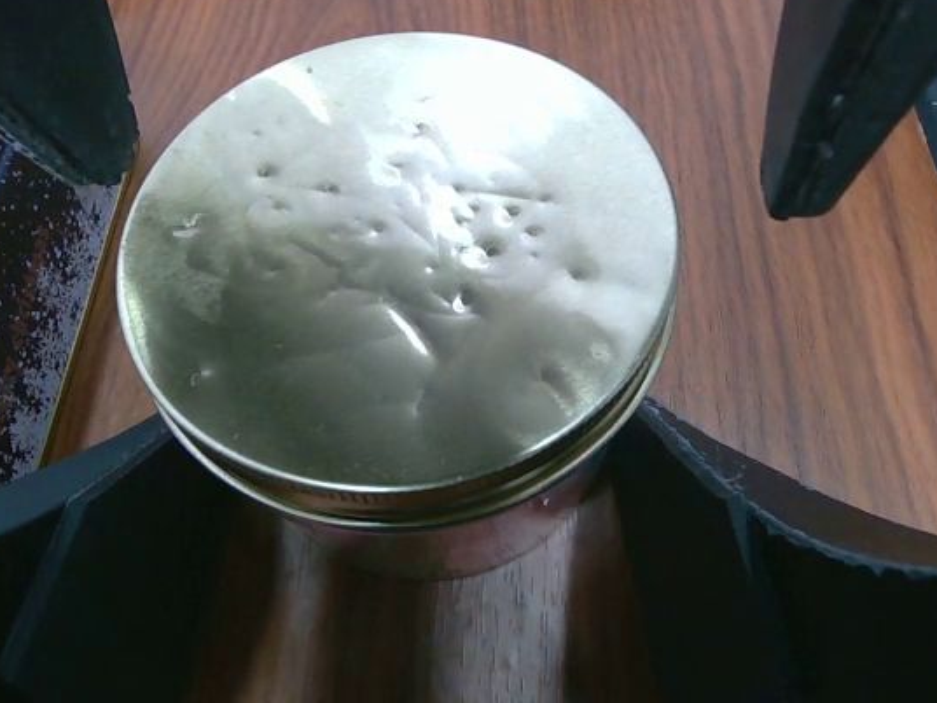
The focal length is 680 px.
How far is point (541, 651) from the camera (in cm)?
13.0
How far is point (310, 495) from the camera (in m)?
0.082
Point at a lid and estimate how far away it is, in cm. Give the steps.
Location: (401, 256)
Opposite edges: (120, 293), (676, 231)
Apparent size = sqrt((676 - 120)^2 + (293 - 231)^2) = 559 px
True size: about 7.8 cm
Distance = focal length * true size / apparent size = 680 * 7.8 / 559 = 9.5 cm
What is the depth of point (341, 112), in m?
0.110
